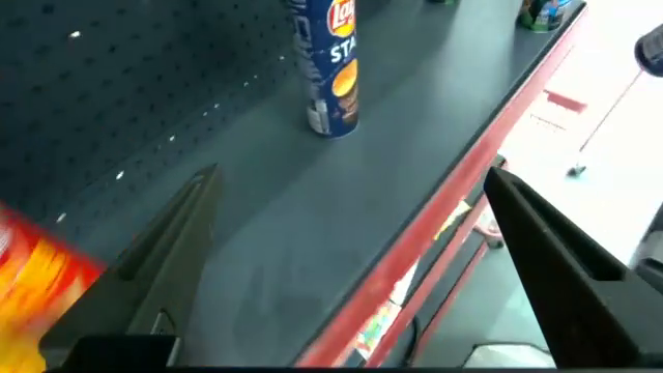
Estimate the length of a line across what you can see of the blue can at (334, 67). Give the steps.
Actual size ≈ 6.3 cm
Edges: (300, 69), (357, 66)
Apparent size = √((357 - 300)² + (69 - 66)²) = 57 px
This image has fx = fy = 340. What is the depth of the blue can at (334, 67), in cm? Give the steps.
Distance from the camera = focal length × actual size / apparent size = 340 × 6.3 / 57 = 37.6 cm
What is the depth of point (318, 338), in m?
0.307
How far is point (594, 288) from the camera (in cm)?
8.1
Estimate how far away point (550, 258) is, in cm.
9.8
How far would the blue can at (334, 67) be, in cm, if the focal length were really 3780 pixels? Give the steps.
Distance from the camera = focal length × actual size / apparent size = 3780 × 6.3 / 57 = 417.8 cm
